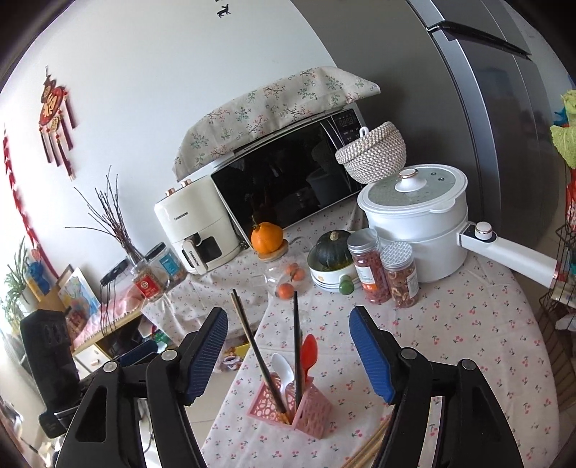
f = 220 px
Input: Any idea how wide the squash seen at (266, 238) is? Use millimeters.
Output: Around 77 mm, I'd say.
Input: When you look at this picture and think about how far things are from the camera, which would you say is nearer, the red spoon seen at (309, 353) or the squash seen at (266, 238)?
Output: The red spoon is closest.
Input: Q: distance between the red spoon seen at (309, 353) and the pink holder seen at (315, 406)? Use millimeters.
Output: That's roughly 98 mm.
